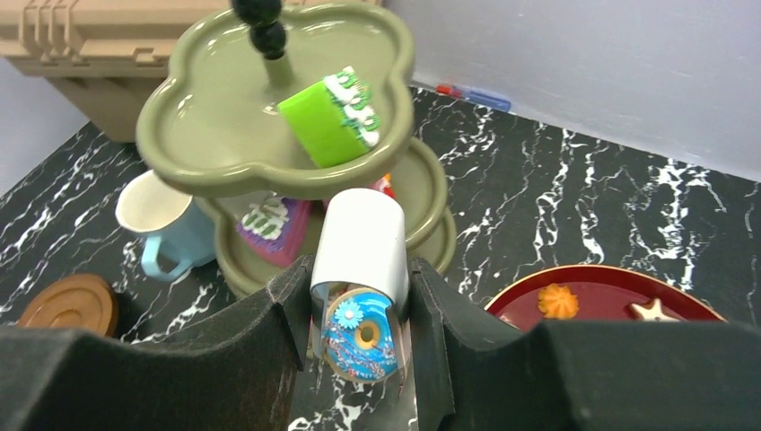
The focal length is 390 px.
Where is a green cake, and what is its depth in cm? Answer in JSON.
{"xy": [328, 112], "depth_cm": 20.7}
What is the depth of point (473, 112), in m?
0.59
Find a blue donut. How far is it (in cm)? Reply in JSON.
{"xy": [357, 329], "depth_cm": 11.5}
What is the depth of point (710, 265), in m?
0.43
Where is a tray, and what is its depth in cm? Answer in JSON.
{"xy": [217, 144], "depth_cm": 25.4}
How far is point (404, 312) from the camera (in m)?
0.12
